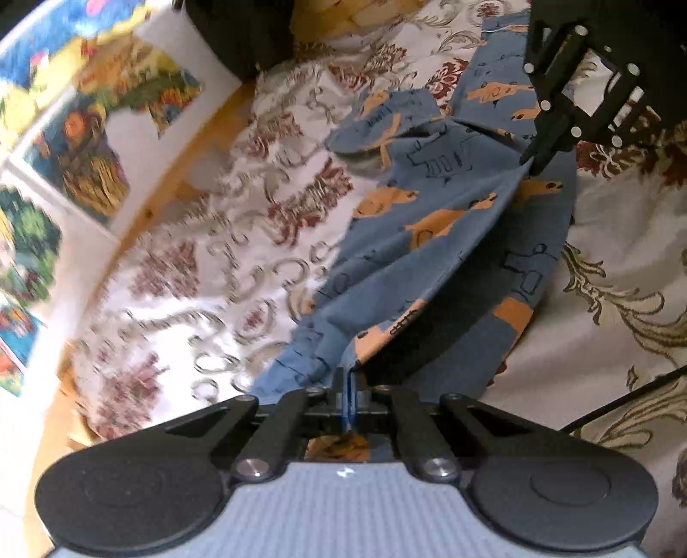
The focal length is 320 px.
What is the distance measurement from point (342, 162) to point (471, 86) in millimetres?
219

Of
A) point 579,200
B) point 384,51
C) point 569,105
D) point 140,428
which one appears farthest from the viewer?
point 384,51

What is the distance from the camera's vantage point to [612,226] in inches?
5.98

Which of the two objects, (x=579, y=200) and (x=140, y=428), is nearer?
(x=579, y=200)

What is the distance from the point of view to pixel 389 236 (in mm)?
259

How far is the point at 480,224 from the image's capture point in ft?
0.63

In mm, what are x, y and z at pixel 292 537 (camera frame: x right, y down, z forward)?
(-9, 39, 41)

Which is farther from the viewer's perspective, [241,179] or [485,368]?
[241,179]

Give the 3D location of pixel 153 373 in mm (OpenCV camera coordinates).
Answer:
(-226, 88, 316)

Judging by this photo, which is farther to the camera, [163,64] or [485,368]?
[163,64]

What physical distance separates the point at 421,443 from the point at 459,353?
119 millimetres

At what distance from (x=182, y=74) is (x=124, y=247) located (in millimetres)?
573

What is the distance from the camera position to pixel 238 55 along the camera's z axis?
2.091 ft

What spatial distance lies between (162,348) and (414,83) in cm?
55.4

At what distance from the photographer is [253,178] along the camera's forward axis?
22.40 inches

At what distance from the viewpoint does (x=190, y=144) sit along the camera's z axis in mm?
732

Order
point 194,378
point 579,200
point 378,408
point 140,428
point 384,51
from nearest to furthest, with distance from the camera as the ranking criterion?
point 378,408 → point 579,200 → point 140,428 → point 194,378 → point 384,51

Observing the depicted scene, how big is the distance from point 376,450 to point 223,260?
42.3 centimetres

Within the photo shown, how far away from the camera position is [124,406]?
0.29 m

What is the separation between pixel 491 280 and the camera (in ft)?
0.62

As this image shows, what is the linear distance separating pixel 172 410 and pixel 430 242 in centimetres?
27.6

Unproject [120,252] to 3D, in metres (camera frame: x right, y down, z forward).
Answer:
(-0.566, -0.115, 0.648)

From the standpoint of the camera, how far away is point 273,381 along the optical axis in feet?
0.77
